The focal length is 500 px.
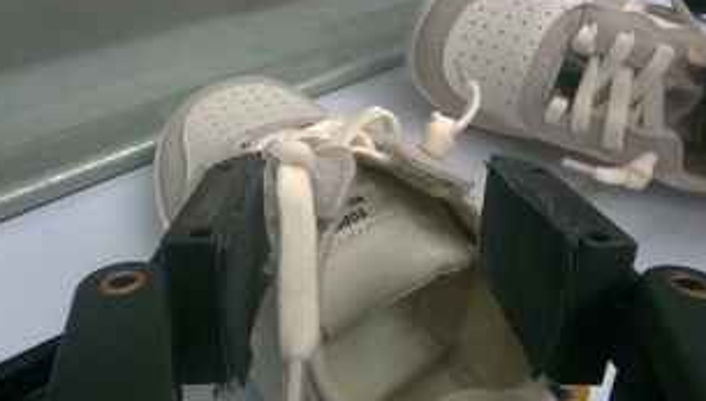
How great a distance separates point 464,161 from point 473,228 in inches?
4.43

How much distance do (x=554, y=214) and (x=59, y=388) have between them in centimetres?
7.2

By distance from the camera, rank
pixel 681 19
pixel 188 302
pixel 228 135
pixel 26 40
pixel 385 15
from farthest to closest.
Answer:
pixel 385 15
pixel 26 40
pixel 681 19
pixel 228 135
pixel 188 302

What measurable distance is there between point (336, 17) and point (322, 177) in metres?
0.213

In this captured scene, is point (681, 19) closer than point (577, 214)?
No

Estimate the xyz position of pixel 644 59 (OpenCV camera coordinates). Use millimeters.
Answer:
(103, -50, 181)

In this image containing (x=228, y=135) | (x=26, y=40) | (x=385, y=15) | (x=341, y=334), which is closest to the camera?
(x=341, y=334)

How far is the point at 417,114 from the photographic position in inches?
9.57

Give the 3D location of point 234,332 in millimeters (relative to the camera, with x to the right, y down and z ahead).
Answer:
(-18, 20, 78)

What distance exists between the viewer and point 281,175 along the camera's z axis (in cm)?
8.9

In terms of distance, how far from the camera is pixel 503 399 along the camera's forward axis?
0.085 meters

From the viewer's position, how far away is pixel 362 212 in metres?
0.131

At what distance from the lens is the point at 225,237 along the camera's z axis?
0.241 feet

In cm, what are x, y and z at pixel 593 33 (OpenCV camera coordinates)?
(8.6, -6.0, 18.2)

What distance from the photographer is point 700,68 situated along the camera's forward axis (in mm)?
178

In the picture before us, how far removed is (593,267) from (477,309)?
54 mm

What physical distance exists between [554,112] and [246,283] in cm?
15.2

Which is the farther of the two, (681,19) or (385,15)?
(385,15)

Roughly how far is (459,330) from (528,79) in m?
0.100

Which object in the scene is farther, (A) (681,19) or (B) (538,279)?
(A) (681,19)

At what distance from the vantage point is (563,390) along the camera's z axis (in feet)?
0.263

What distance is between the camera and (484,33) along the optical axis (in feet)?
0.627

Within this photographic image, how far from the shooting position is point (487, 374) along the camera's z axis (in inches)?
5.20
